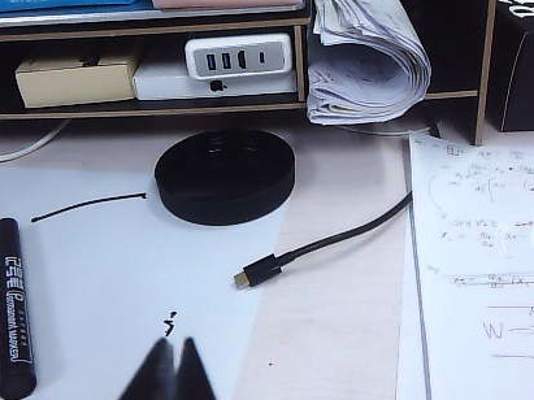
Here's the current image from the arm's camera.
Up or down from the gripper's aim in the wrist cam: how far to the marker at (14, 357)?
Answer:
Down 166 mm.
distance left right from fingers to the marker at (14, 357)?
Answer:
Left 99 mm.
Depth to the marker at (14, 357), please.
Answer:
285 mm.
